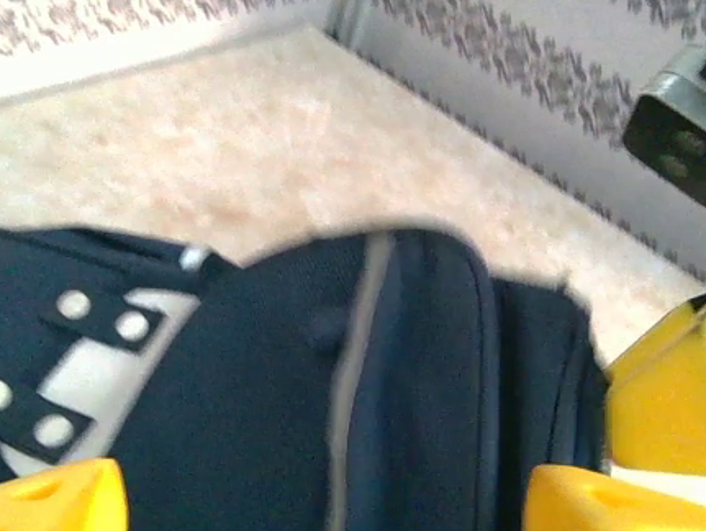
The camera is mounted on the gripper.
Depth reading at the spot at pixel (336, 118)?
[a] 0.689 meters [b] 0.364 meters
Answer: a
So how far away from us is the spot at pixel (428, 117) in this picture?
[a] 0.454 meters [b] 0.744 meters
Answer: b
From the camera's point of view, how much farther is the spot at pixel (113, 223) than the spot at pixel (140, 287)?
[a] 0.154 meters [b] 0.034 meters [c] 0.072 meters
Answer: a
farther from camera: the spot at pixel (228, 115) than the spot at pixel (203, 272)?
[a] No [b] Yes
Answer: b
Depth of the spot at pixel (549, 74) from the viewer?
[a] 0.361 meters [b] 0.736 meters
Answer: b
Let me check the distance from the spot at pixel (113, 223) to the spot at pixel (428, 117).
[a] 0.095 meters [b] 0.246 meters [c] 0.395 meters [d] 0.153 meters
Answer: c
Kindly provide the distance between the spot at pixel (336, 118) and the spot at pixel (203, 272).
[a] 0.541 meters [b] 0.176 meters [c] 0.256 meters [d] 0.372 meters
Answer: d
